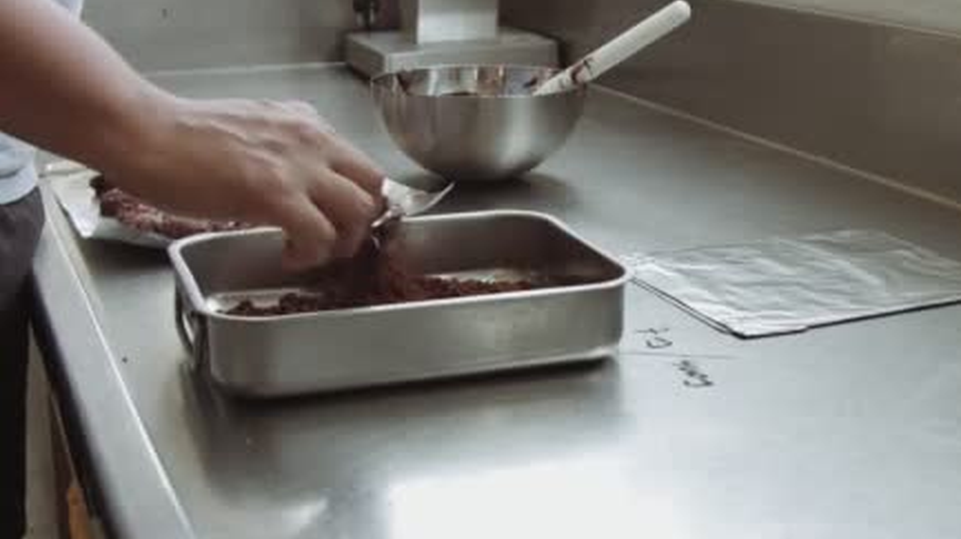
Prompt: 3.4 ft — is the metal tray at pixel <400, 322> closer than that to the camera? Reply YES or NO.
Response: NO

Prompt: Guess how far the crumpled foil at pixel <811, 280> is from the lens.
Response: 5.6 ft

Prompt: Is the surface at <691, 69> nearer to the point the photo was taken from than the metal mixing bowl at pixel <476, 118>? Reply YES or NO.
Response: NO

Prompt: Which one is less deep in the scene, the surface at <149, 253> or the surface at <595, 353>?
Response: the surface at <595, 353>

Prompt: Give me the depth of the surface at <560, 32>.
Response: 8.7 ft

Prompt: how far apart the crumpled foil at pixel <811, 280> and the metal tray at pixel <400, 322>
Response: 1.4 ft

